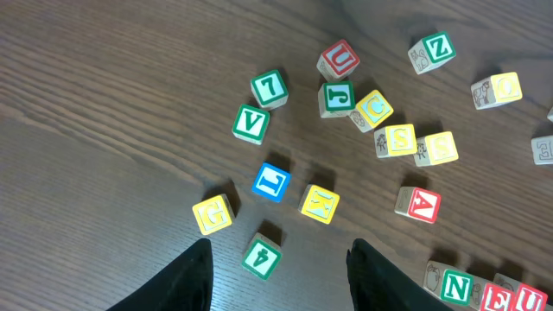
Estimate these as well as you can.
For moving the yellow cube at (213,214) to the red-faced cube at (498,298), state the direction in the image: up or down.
down
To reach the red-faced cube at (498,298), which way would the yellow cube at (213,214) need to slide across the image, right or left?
right
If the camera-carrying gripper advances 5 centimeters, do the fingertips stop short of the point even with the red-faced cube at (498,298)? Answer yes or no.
yes
